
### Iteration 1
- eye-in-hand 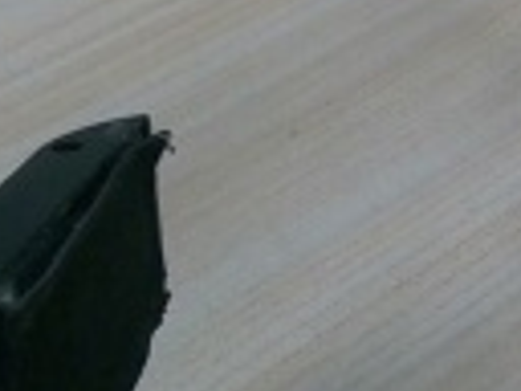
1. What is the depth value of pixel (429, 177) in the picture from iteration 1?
155 millimeters

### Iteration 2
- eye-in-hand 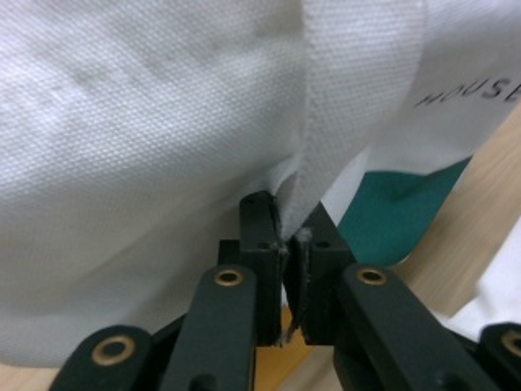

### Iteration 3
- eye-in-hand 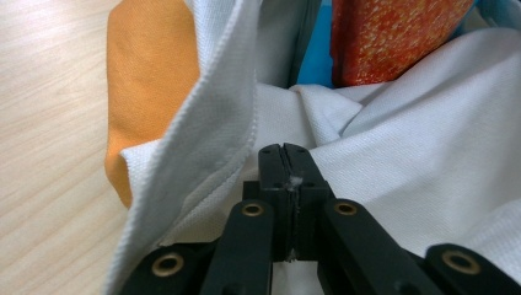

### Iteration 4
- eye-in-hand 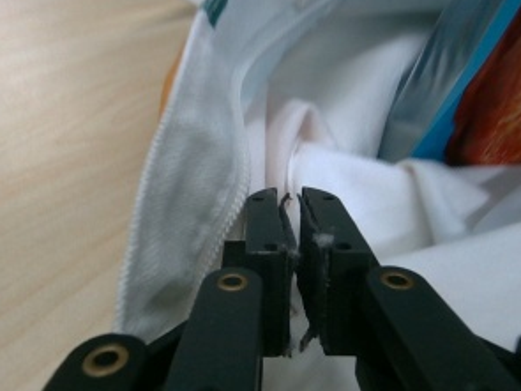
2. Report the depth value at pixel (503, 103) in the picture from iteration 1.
160 millimeters
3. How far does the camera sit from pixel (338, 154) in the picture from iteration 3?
100 millimeters
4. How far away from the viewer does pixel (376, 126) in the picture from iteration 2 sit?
82 millimeters
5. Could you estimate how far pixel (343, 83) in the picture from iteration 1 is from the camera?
165 millimeters
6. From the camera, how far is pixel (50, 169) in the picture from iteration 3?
143 millimeters
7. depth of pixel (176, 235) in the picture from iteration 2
102 millimeters
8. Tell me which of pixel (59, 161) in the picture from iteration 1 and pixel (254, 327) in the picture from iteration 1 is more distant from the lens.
pixel (254, 327) in the picture from iteration 1
